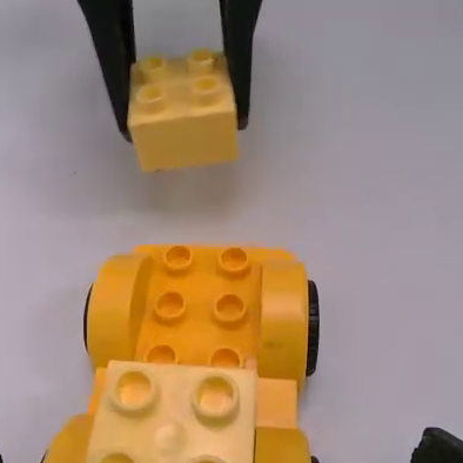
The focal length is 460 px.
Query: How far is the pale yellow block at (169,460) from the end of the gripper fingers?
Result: 0.010 metres
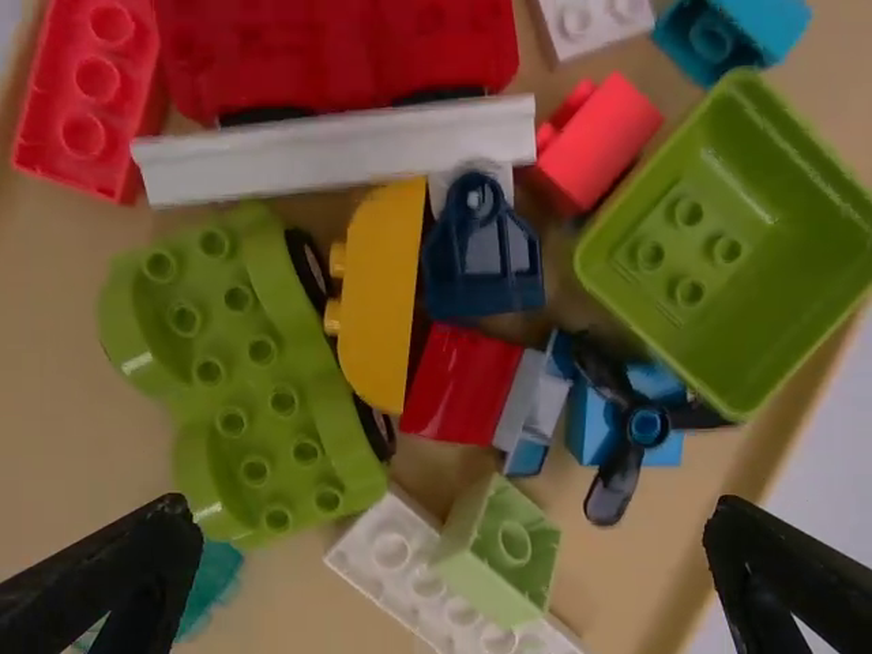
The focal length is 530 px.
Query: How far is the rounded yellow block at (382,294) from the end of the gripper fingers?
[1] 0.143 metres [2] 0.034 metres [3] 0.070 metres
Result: 3
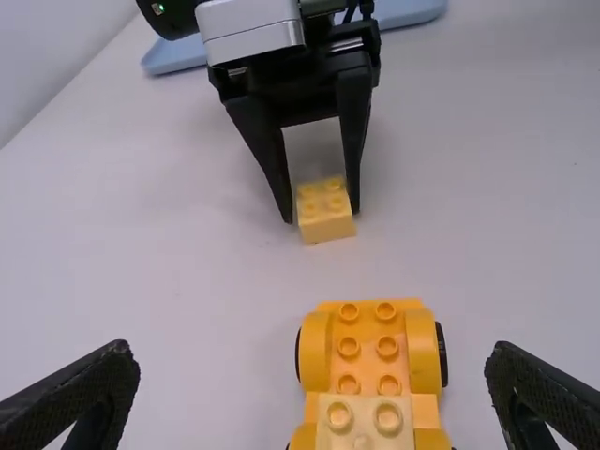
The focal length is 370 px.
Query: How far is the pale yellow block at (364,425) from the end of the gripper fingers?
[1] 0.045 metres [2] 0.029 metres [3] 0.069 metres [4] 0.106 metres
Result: 1
